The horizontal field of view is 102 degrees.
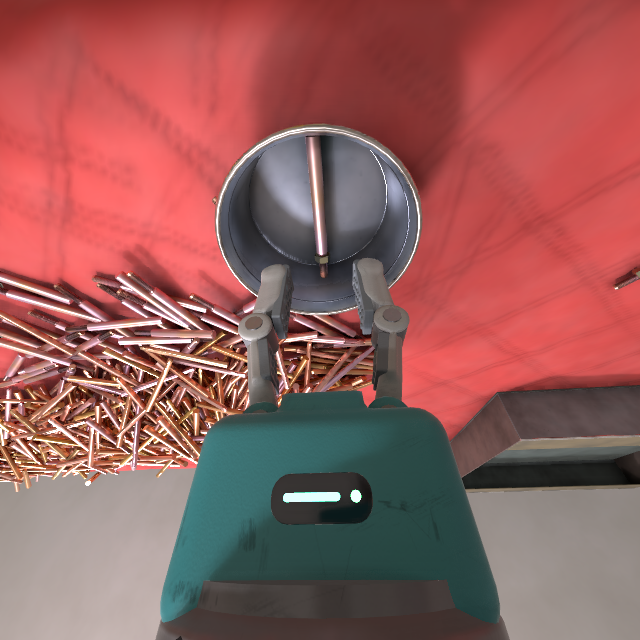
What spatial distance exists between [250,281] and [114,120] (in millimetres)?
112

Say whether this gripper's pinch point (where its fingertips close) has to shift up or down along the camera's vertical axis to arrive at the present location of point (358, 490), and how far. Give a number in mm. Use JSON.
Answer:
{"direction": "down", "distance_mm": 47}

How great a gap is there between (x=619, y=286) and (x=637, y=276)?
12 millimetres

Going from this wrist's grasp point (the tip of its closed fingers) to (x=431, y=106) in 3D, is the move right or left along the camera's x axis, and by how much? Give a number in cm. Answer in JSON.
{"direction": "right", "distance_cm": 5.9}

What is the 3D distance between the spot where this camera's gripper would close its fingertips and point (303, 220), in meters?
0.085

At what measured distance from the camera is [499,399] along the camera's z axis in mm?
388

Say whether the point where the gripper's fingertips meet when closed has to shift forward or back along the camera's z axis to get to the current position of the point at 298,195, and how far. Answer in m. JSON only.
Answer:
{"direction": "forward", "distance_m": 0.050}

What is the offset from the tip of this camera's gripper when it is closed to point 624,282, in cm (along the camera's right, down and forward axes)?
(26.5, -1.8, 10.4)

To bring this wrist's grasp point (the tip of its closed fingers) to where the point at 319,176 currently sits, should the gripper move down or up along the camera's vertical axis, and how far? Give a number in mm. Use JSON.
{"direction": "up", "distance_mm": 66}

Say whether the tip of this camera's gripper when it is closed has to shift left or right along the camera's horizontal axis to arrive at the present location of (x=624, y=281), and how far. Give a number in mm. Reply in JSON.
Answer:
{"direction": "right", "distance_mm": 264}

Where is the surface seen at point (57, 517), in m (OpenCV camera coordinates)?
(-1.061, 0.799, 1.034)

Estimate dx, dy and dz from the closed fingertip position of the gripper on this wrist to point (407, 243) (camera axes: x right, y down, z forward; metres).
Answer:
(0.050, -0.030, 0.030)

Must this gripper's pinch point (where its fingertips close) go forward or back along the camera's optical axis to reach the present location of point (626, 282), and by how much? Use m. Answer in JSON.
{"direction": "forward", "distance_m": 0.103}

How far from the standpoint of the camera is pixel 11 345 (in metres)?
0.255

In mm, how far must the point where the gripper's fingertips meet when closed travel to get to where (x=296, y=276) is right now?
84

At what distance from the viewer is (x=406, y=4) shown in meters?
0.113

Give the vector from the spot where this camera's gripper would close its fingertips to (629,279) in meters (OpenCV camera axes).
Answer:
(0.266, -0.020, 0.102)

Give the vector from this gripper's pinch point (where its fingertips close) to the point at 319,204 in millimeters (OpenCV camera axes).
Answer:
(-1, -55, 36)

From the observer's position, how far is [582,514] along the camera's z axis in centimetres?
90.5
